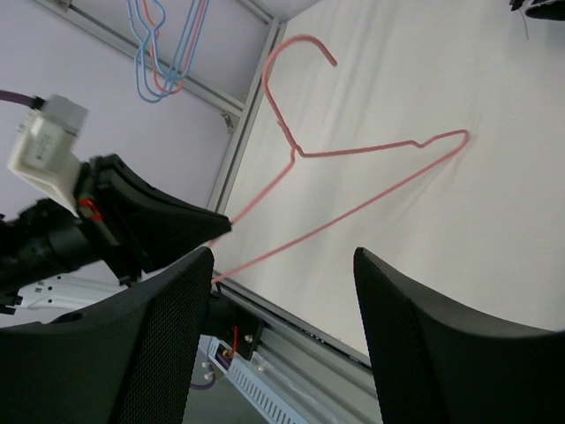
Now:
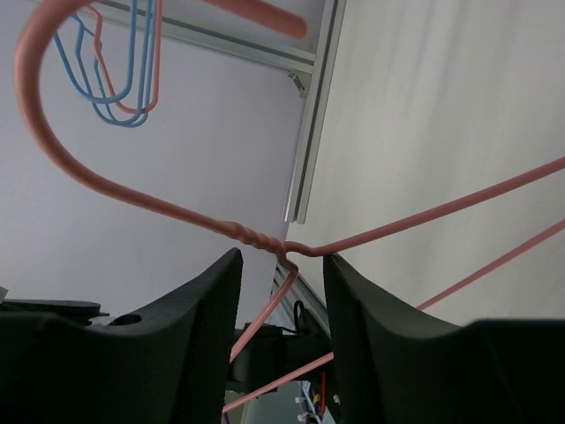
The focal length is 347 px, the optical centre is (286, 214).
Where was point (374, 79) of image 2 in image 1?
[290, 126]
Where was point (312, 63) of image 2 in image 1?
[242, 110]
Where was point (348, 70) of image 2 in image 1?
[268, 119]
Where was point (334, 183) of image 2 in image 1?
[251, 195]
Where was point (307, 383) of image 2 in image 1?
[215, 347]
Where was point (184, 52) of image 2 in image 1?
[142, 75]
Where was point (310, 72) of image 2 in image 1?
[239, 116]
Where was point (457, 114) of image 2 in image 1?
[343, 147]
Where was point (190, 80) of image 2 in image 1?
[142, 98]
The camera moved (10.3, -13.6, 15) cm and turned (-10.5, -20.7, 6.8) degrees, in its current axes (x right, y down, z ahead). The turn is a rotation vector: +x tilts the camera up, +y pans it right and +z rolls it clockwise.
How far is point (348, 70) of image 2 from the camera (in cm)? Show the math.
Match in image 1: (268, 119)
Lens distortion: small
Without the rotation = (268, 119) rotated by (10.5, 20.7, -6.8) degrees = (383, 35)
Disparity in x = 383 − 348 = 35 px
Pixels from centre = 383 − 286 = 97 px
Depth = (focal length × move right − pixels from centre × move ahead) / disparity = (347 × 10.3 − 97 × 15) / 35 = (3574.1 − 1455) / 35 = 2119.1 / 35 = 60.5 cm
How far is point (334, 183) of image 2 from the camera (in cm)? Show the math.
Match in image 1: (251, 195)
Lens distortion: small
Without the rotation = (251, 195) rotated by (10.5, 20.7, -6.8) degrees = (373, 125)
Disparity in y = 125 − 183 = -58 px
Pixels from centre = 125 − 214 = -89 px
Depth = (focal length × move down − pixels from centre × move ahead) / disparity = (347 × (-13.6) − (-89) × 15) / (-58) = (-4719.2 − (-1335)) / (-58) = -3384.2 / (-58) = 58.3 cm
